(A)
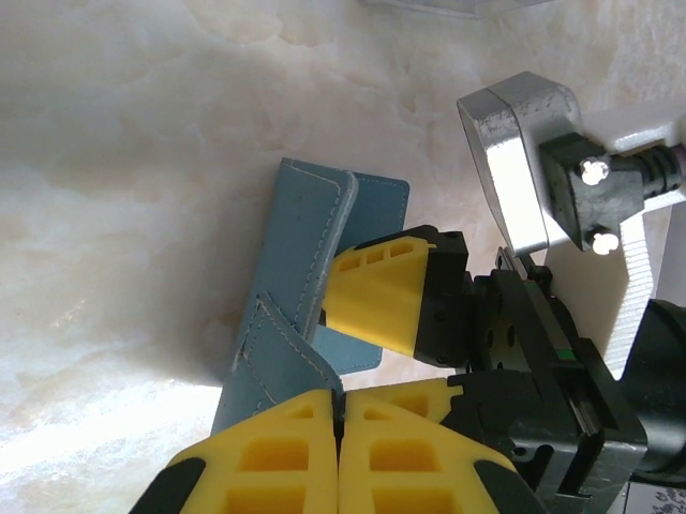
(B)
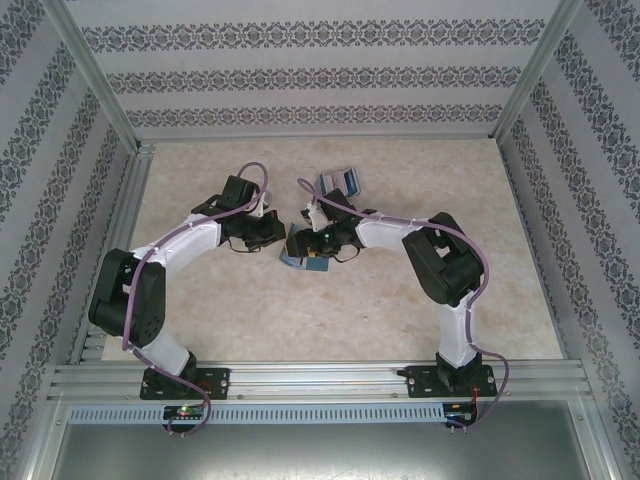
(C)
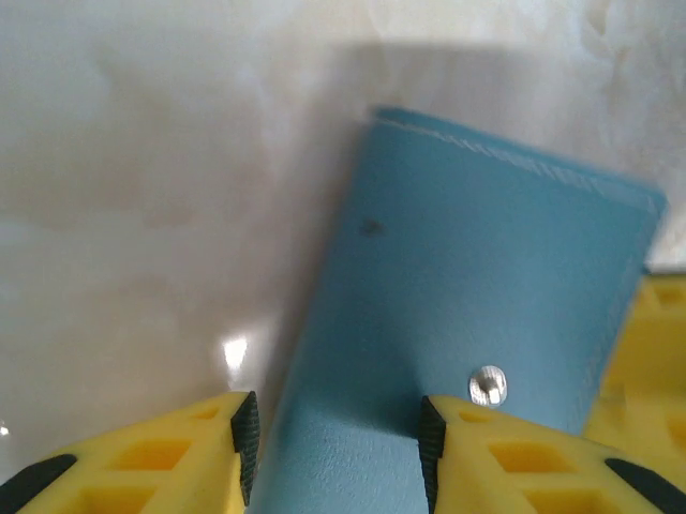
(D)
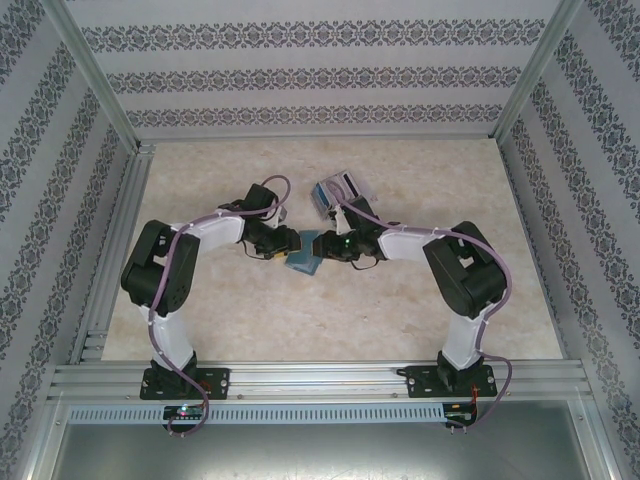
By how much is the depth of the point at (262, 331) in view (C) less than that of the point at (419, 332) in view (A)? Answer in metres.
0.085 m
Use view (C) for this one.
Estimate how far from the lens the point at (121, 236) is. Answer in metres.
~0.077 m
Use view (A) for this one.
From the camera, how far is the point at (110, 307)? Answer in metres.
~0.150 m
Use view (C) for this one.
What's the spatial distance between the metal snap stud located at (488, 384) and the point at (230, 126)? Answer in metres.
~0.079 m
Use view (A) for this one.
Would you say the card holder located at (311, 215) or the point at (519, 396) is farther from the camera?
the card holder located at (311, 215)
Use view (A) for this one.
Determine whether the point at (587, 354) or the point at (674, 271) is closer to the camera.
the point at (587, 354)
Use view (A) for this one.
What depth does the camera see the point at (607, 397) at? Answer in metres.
~0.104 m
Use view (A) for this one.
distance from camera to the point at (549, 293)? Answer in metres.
~0.150 m
